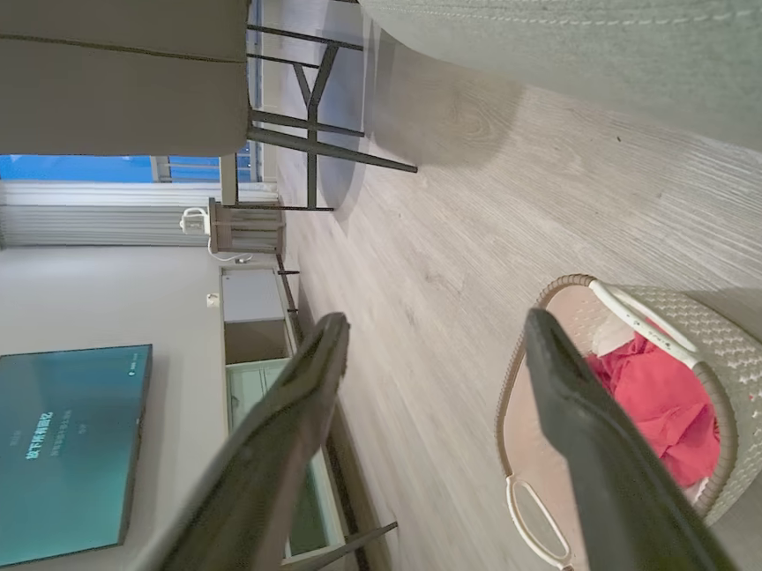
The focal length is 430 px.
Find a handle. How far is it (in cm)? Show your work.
Pixel: (666, 336)
Edge pixels: (590, 283), (694, 356)
Size in the image = sqrt((694 - 590)**2 + (356 - 283)**2) = 127 px
Actual size ~ 9.8 cm
Distance from the camera = focal length * actual size / size in the image = 430 * 9.8 / 127 = 33.2 cm
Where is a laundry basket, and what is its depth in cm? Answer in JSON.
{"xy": [571, 300], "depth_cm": 45.2}
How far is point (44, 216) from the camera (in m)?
3.004
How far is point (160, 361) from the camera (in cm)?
235.4
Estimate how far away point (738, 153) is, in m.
0.400
